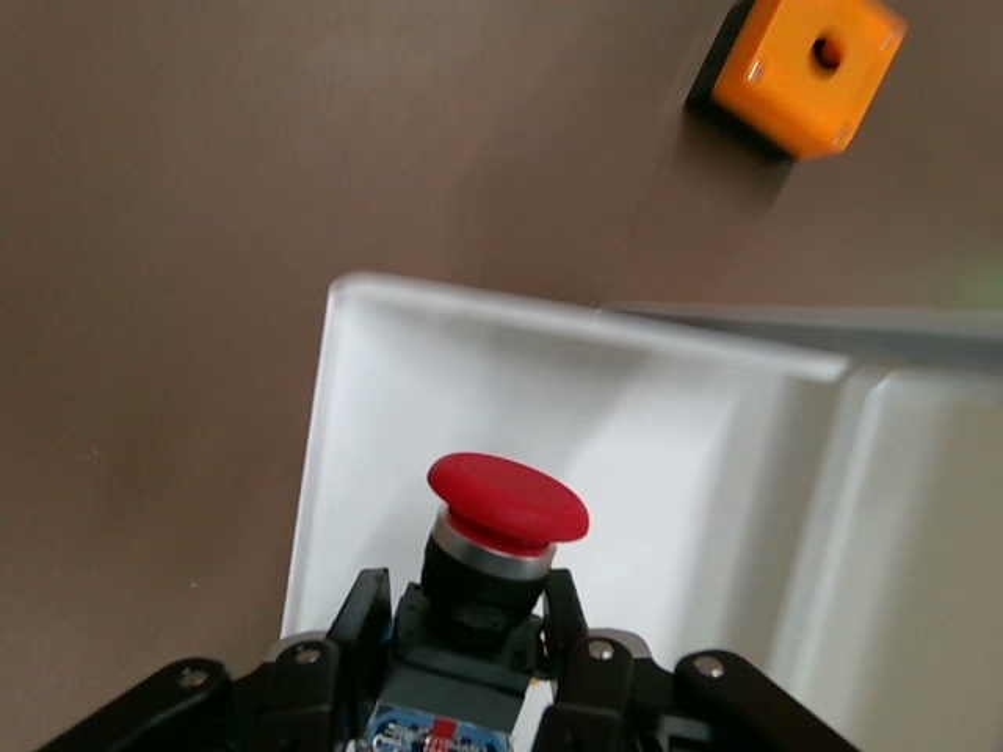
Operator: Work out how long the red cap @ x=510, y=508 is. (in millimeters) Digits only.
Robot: 36
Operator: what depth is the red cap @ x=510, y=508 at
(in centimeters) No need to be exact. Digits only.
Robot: 13
